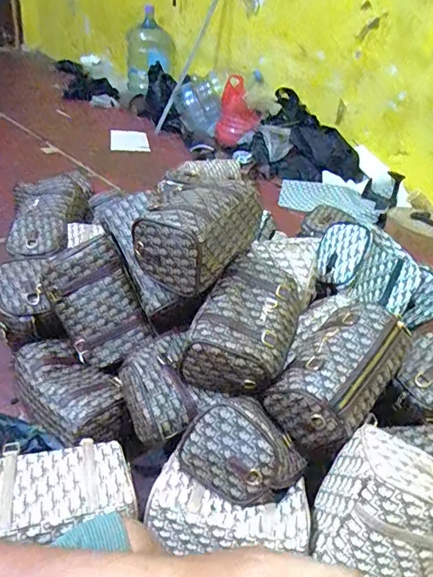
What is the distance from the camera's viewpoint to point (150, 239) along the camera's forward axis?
70.0 cm

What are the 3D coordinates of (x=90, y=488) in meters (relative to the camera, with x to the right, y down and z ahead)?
(-0.173, 0.274, 0.630)

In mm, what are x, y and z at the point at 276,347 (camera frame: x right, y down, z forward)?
(91, 90, 697)

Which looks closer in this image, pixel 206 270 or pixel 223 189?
pixel 206 270

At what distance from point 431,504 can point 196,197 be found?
0.55 metres

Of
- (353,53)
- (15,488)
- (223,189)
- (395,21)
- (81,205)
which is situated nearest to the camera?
(15,488)

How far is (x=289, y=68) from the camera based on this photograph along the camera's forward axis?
7.962 ft

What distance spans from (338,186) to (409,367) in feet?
5.30

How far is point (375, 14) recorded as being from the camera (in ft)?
6.71

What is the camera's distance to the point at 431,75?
6.467 ft

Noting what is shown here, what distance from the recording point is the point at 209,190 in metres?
0.78

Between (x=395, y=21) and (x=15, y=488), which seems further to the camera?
(x=395, y=21)

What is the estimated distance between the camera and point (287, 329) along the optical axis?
73.6 centimetres

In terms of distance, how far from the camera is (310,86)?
2.40 m

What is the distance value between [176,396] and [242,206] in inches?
13.07

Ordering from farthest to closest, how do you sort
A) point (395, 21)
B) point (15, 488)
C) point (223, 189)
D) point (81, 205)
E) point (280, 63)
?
point (280, 63) → point (395, 21) → point (81, 205) → point (223, 189) → point (15, 488)

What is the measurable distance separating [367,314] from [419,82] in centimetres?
173.2

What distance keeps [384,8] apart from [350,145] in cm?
60.0

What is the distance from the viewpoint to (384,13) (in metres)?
2.02

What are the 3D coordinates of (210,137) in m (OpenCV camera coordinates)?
(-0.036, -0.930, 2.827)

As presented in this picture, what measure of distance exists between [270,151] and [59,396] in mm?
1818

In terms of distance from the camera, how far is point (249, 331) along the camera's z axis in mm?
693

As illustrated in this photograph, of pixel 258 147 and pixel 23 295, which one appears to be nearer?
pixel 23 295
